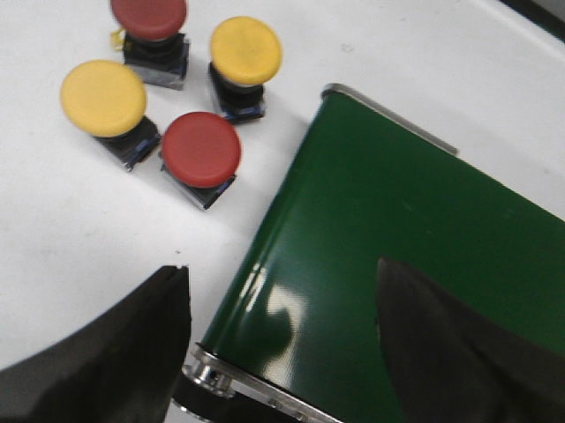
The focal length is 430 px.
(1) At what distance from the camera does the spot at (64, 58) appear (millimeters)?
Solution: I'd say 280 millimeters.
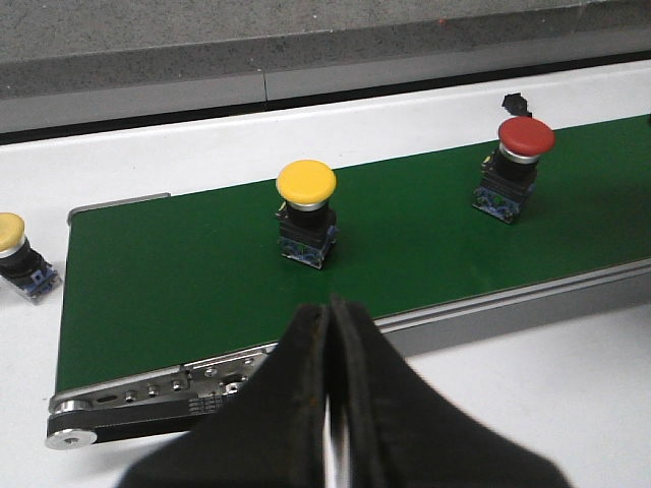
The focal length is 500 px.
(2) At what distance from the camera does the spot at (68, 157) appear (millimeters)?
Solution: I'd say 537 millimeters.
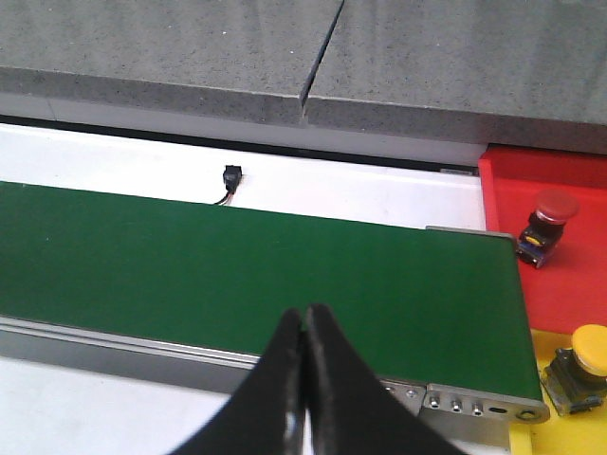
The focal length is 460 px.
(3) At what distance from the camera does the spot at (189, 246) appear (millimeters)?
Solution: I'd say 403 millimeters.
